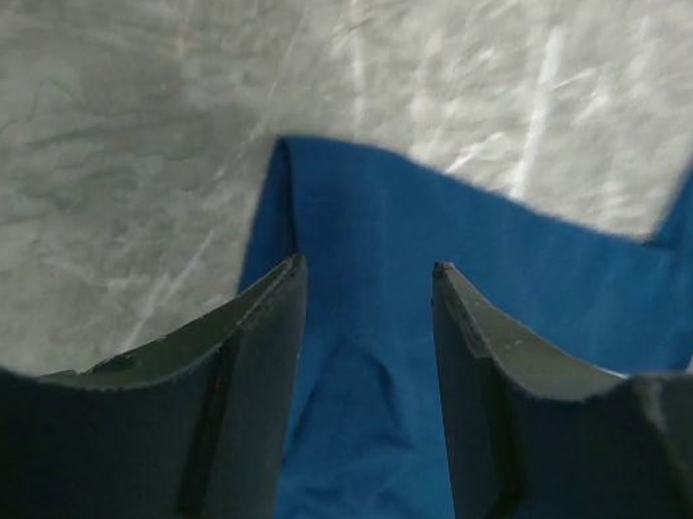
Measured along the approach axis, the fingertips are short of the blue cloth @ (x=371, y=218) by 6.6 centimetres.
